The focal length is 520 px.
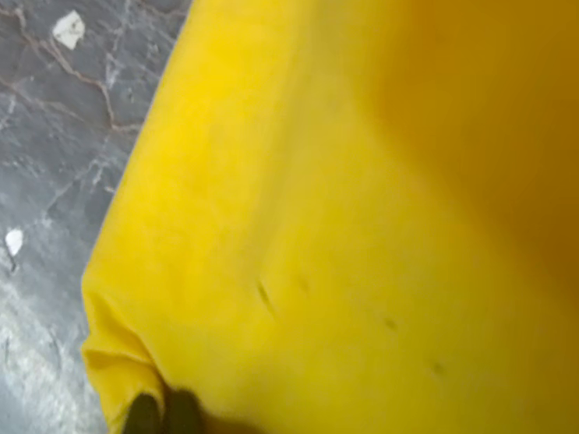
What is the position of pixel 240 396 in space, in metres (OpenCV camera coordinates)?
(-0.010, 0.031, 0.103)

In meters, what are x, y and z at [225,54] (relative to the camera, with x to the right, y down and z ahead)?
(-0.013, -0.031, 0.104)

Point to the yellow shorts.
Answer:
(506, 161)

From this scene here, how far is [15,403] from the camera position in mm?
102

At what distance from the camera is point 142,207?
0.103 meters

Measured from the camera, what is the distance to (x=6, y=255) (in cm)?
10.1

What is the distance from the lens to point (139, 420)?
0.087 meters

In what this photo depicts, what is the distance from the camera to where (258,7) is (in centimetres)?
10.4

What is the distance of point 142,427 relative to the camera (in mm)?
85

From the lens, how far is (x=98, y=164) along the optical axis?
4.04 inches

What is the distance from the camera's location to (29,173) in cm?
10.1
